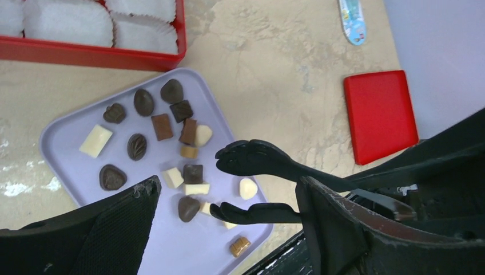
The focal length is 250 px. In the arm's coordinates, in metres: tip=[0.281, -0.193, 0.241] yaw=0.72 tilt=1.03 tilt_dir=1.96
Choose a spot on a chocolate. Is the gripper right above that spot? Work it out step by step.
Chocolate: at (162, 126)
Where the gripper would land: (166, 173)
Offset right in the image ≈ -0.006 m
Offset up in the image ≈ 0.063 m
Image right, in the arm's axes = (cos(yaw), sin(yaw)) = (cos(0.72), sin(0.72)) = (0.752, 0.659)
Image up, in the arm's axes = (-sin(yaw), cos(yaw)) = (-0.659, 0.752)
Move = offset right × image right + offset up × image up = -0.006 × (0.752, 0.659) + 0.063 × (-0.659, 0.752) = (-0.046, 0.043) m
New position = tip + move = (0.281, -0.193) + (-0.046, 0.043) = (0.235, -0.150) m
Length of the move = √((-0.046)² + 0.043²) = 0.063 m
Lined up (within 0.02 m)? 0.063 ≥ 0.02, so no
